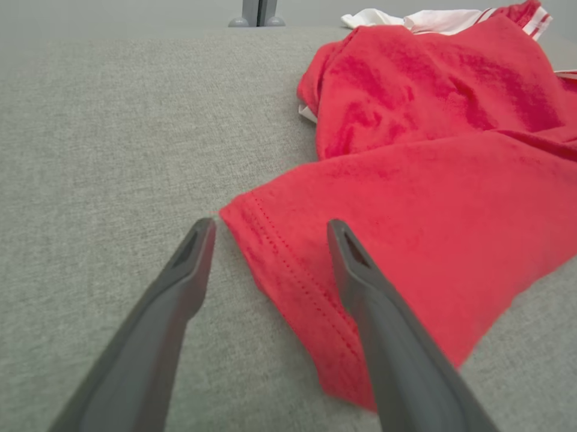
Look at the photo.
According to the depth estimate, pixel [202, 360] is 109 mm from the camera.
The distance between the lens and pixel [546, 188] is 165 mm.
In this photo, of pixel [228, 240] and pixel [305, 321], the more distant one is pixel [228, 240].
